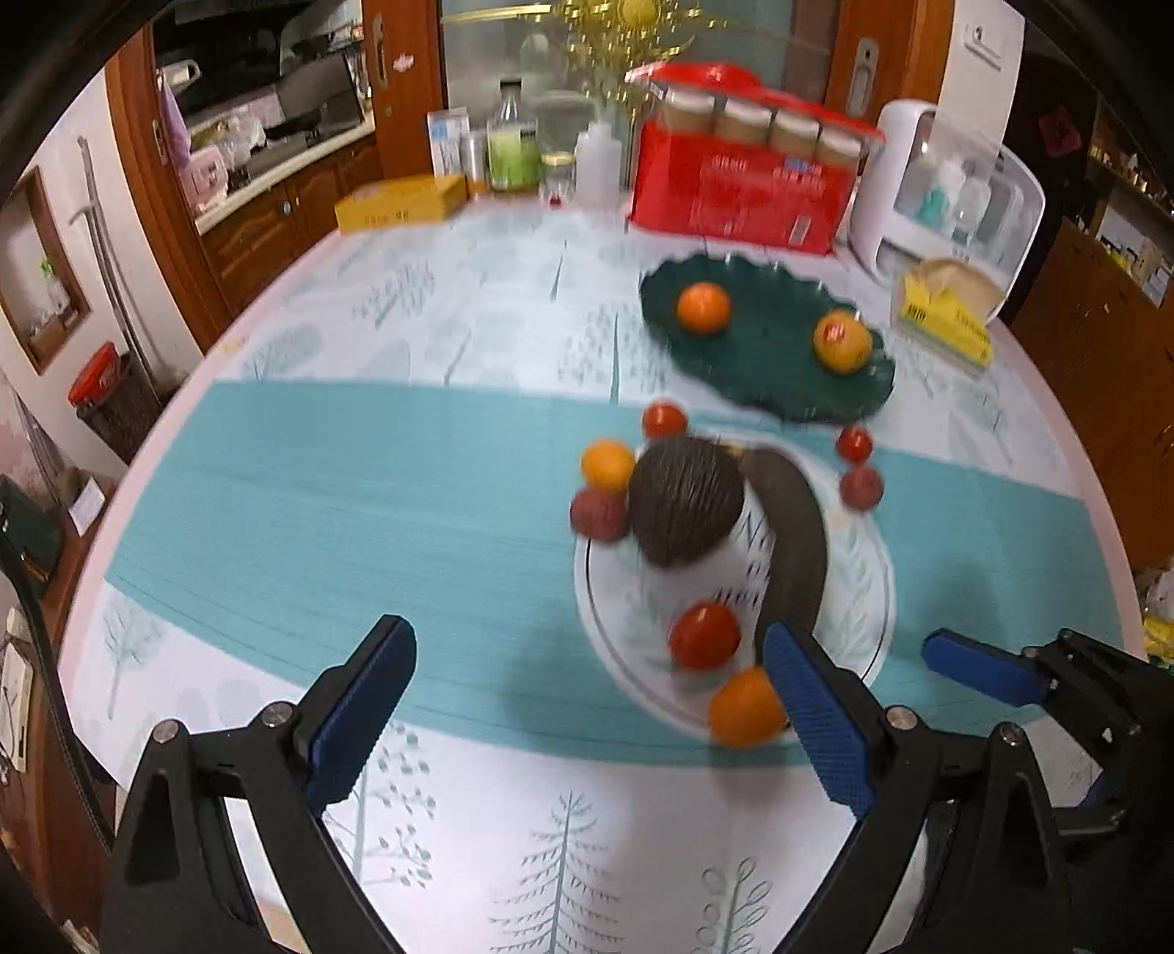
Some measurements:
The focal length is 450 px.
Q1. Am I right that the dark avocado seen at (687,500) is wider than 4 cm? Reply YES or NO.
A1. YES

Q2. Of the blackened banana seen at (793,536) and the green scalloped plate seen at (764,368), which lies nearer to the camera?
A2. the blackened banana

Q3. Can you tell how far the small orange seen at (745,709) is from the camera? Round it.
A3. about 17 cm

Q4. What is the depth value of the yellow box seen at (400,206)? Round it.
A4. about 49 cm

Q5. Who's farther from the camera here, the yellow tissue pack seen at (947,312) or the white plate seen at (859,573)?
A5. the yellow tissue pack

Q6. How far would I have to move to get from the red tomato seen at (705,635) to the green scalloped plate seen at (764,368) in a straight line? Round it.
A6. about 24 cm

